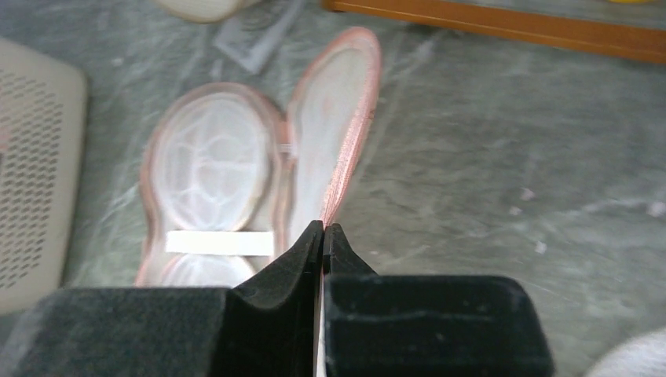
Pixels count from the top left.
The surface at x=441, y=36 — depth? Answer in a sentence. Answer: Seen from the camera, the surface at x=441, y=36 lies at a depth of 29.2 centimetres.
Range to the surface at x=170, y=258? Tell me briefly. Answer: The surface at x=170, y=258 is at a depth of 37.5 centimetres.
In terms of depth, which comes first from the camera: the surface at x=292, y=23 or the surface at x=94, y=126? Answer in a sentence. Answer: Out of the surface at x=292, y=23 and the surface at x=94, y=126, closest to the camera is the surface at x=292, y=23.
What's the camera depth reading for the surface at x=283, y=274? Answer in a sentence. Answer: The z-distance from the camera to the surface at x=283, y=274 is 8.5 centimetres.
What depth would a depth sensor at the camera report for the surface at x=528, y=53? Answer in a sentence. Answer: The distance from the camera to the surface at x=528, y=53 is 26.5 centimetres.
